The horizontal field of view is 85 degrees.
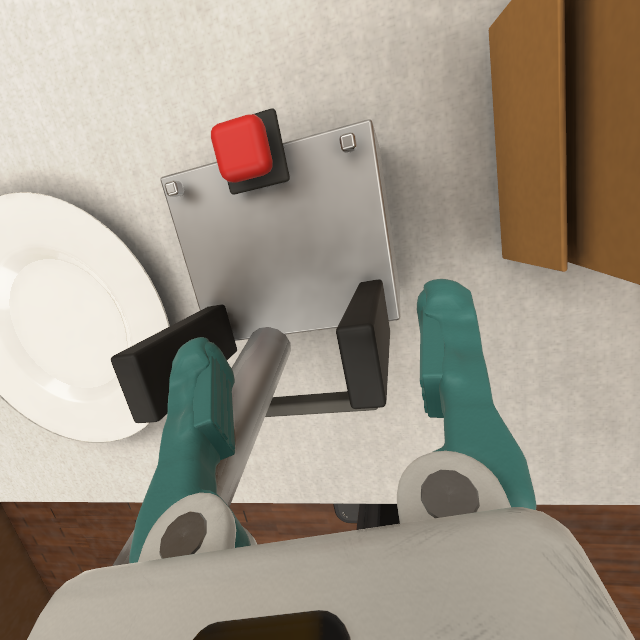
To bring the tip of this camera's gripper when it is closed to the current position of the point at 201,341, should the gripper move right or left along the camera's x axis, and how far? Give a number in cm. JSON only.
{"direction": "left", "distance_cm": 4.0}

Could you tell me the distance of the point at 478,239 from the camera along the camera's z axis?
25.7 centimetres

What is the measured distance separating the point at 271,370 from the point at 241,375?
15 millimetres

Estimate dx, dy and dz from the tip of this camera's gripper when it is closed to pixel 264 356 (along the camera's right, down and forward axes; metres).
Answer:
(-0.024, 0.011, 0.030)

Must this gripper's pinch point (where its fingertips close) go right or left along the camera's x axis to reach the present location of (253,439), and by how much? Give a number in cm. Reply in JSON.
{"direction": "left", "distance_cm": 2.4}

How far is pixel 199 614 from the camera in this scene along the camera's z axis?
0.042m

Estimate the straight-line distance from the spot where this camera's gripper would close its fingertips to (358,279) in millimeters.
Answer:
88

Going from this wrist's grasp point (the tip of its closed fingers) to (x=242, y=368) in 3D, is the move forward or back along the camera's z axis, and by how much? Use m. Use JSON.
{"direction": "forward", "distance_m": 0.021}

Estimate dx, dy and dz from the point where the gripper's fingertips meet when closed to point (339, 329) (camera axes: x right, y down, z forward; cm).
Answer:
(0.7, -0.2, 0.2)

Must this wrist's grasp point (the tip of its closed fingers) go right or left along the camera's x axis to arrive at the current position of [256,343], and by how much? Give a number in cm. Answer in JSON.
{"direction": "left", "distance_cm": 2.9}

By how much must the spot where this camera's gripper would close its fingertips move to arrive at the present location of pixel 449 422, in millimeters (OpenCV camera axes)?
(28, 16, -50)

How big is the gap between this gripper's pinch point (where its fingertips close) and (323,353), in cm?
19.0

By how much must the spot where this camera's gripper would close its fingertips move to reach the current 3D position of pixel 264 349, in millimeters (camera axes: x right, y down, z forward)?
(-25, 8, 34)

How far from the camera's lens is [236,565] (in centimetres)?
4.5

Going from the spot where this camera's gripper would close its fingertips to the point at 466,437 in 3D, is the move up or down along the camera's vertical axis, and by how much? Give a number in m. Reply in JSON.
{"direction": "down", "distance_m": 0.018}

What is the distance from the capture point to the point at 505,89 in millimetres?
201

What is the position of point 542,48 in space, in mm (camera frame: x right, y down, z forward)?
(105, -128, 164)

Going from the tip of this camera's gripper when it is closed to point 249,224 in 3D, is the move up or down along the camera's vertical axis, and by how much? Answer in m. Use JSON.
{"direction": "up", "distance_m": 0.062}

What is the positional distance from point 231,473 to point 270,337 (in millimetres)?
69
